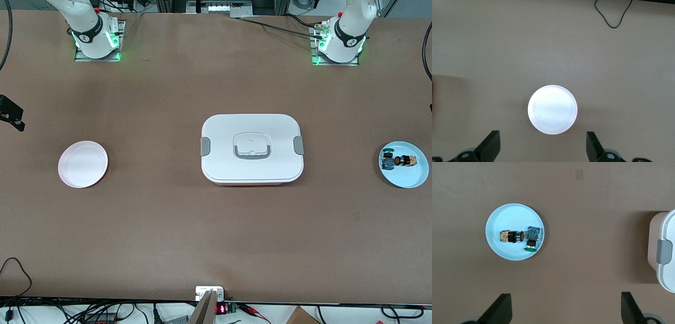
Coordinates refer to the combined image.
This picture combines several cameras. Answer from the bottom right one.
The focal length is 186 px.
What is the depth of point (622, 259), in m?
0.64
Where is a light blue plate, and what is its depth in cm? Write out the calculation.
Location: (501, 216)
Opposite edges: (485, 232), (544, 232)
Size in the image = 544 − 485 = 59 px
Real size ≈ 18.5 cm
Distance from the camera = focal length × real size / size in the image = 186 × 18.5 / 59 = 58.3 cm
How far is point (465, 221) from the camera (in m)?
0.60
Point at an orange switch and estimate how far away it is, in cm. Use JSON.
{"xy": [509, 237], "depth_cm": 57.6}
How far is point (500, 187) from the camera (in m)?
0.59
